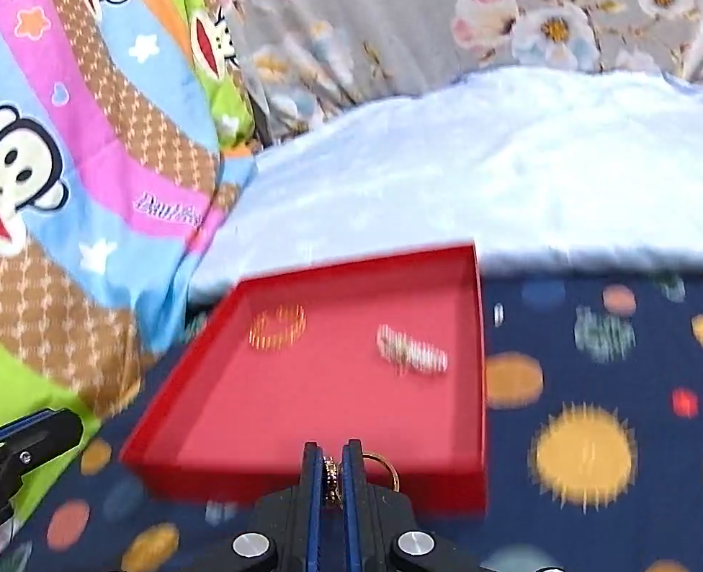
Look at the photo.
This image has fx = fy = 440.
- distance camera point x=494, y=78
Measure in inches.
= 38.8
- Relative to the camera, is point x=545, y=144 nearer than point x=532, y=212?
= No
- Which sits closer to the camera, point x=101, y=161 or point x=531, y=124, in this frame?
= point x=101, y=161
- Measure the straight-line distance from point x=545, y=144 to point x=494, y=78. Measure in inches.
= 18.0
